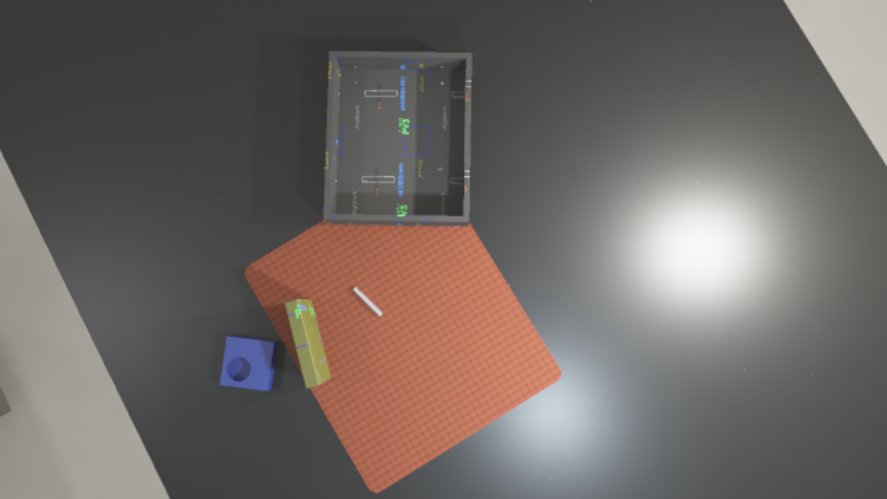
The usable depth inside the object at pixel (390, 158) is 46 mm.
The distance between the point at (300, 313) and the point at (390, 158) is 264 mm.
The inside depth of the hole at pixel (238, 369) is 17 mm.
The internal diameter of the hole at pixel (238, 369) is 34 mm.
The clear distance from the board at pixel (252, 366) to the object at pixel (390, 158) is 186 mm.
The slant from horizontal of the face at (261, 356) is 0 deg.
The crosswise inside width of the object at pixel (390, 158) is 187 mm.
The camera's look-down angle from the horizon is 85 deg.
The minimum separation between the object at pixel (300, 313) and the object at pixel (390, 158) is 114 mm.
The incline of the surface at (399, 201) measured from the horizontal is 0 deg.
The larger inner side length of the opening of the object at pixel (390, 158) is 226 mm.
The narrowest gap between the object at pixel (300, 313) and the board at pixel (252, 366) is 44 mm.
